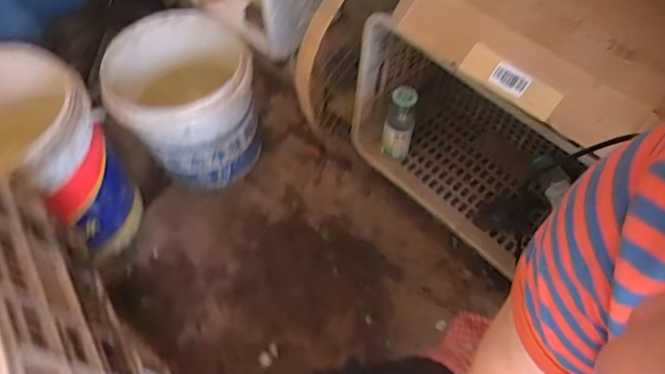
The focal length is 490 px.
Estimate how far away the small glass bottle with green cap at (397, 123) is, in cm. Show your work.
Edge pixels: (408, 85), (392, 158)
Physical size ≈ 15.3 cm
Size in the image = √((408 - 392)² + (158 - 85)²) = 75 px
Distance from the camera = focal length · physical size / size in the image = 490 · 15.3 / 75 = 100.0 cm
